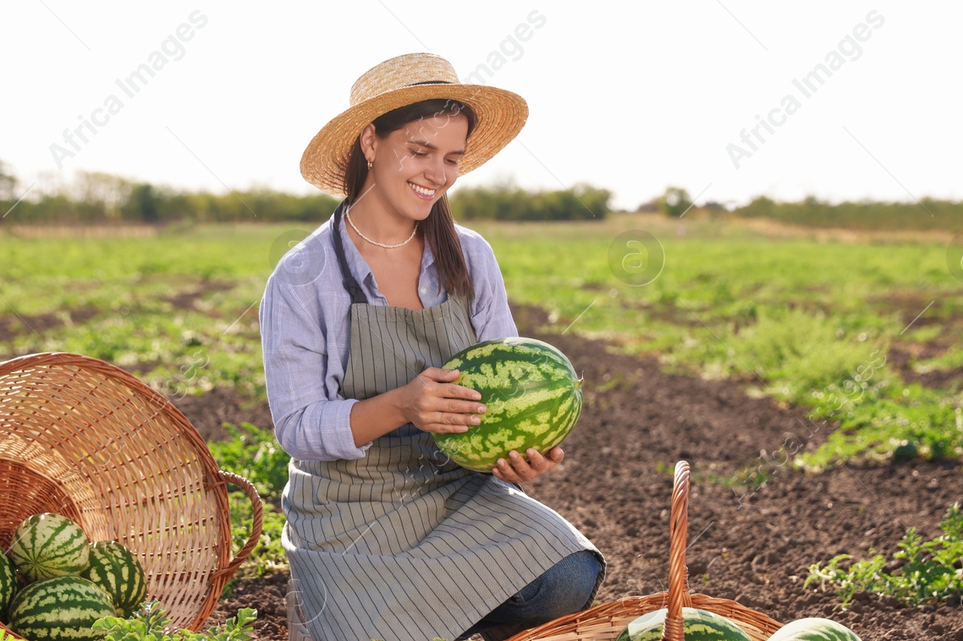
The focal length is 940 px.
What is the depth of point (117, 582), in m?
3.43
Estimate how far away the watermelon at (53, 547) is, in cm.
340.6
